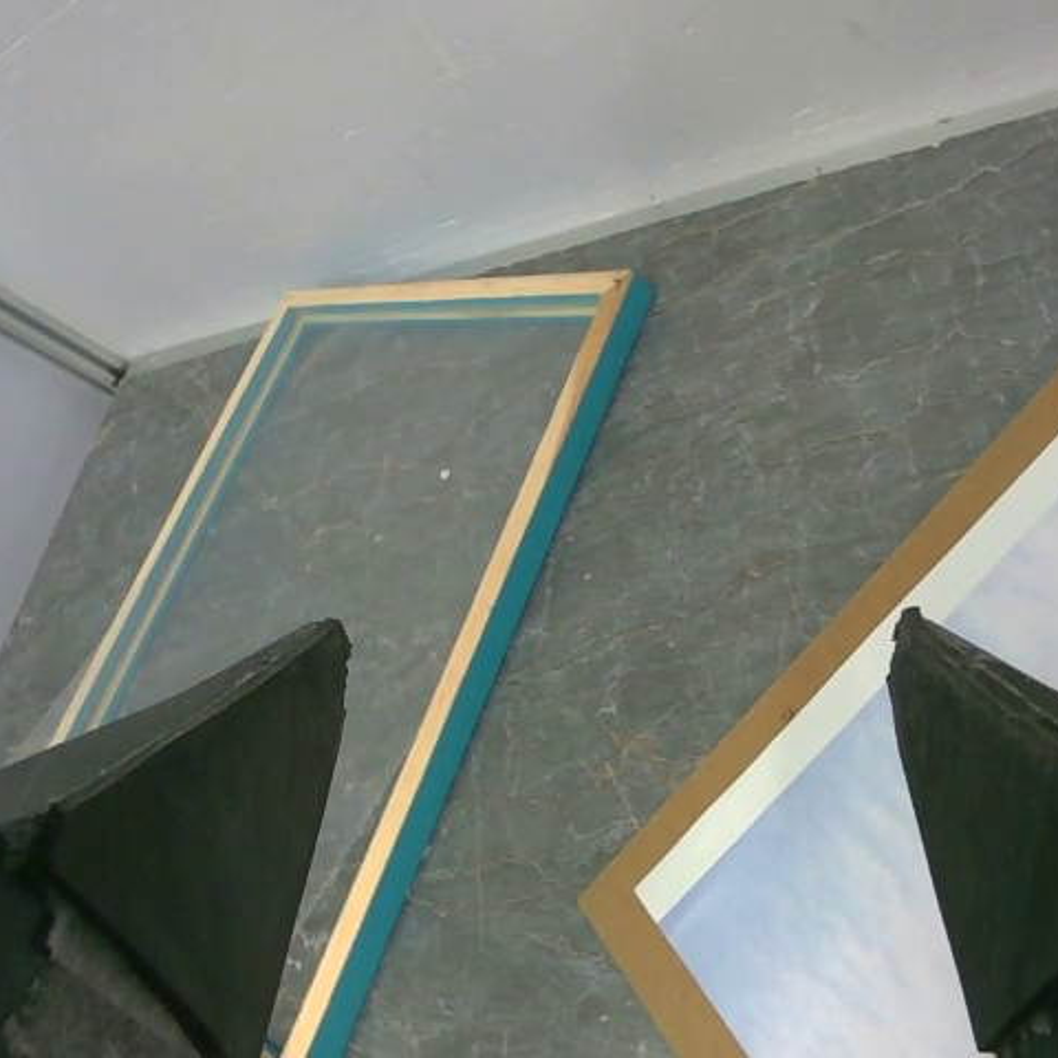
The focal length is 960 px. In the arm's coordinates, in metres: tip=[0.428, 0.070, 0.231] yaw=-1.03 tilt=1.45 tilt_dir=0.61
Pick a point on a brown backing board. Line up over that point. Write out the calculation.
Brown backing board: pixel (666, 986)
Going straight down, the gripper lands at: (964, 881)
Error right in the image ~ -0.112 m
Error up in the image ~ -0.024 m
Image right, in the arm's axes = (cos(yaw), sin(yaw)) = (cos(-1.03), sin(-1.03)) = (0.515, -0.857)
Image up, in the arm's axes = (-sin(yaw), cos(yaw)) = (0.857, 0.515)
Move = error right * image right + error up * image up = -0.112 * (0.515, -0.857) + (-0.024) * (0.857, 0.515) = (-0.078, 0.084) m
Goal = tip + move = (0.428, 0.070) + (-0.078, 0.084) = (0.350, 0.154) m
Length of the move = sqrt((-0.078)**2 + 0.084**2) = 0.115 m
Lined up to begin with (within 0.02 m)? 0.115 >= 0.02, so no
